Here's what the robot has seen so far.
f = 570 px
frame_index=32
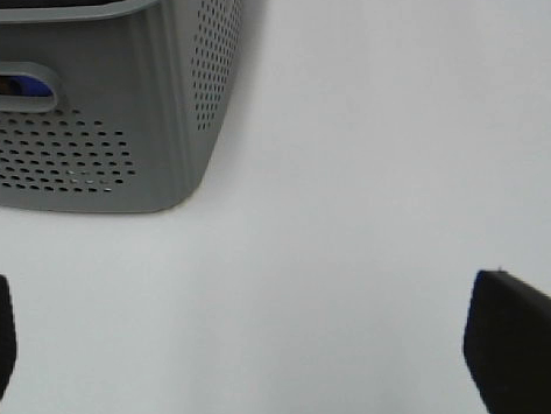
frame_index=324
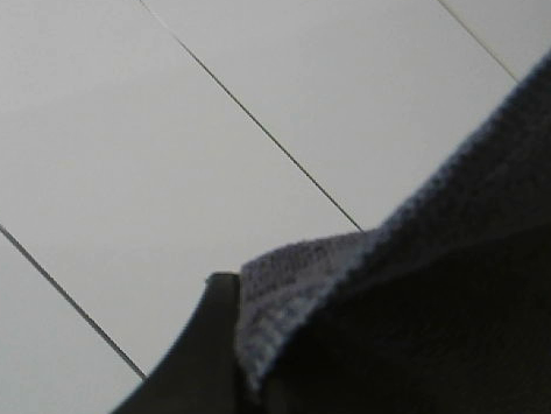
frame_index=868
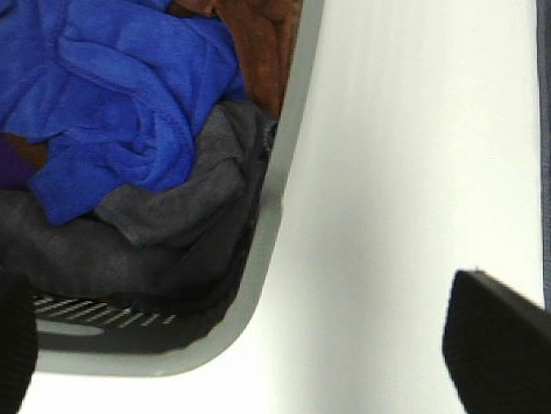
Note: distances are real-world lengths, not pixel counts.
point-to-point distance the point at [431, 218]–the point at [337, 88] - 0.133 metres.
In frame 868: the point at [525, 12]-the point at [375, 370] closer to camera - The point at [375, 370].
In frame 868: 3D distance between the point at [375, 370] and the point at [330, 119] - 0.200 metres.
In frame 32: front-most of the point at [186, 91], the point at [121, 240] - The point at [186, 91].
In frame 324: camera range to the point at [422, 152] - 0.941 metres.
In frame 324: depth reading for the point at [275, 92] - 0.862 metres.
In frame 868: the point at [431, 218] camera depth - 0.470 metres.
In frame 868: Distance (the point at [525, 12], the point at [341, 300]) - 0.301 metres.
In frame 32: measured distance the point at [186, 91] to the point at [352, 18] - 0.278 metres.
